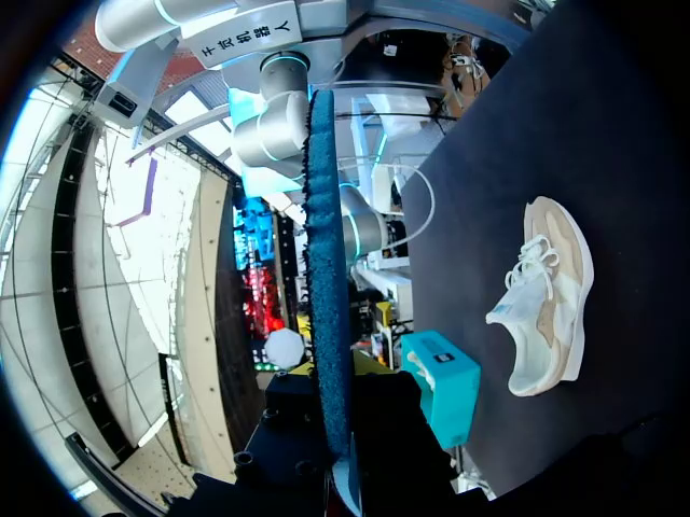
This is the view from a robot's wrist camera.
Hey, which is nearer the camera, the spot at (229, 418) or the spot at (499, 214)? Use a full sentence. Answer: Between the spot at (229, 418) and the spot at (499, 214), the one more in the foreground is the spot at (499, 214).
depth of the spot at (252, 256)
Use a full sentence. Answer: Seen from the camera, the spot at (252, 256) lies at a depth of 6421 mm.
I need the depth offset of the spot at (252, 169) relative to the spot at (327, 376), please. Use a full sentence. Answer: The additional distance from the camera to the spot at (252, 169), beyond the spot at (327, 376), is 1495 mm.
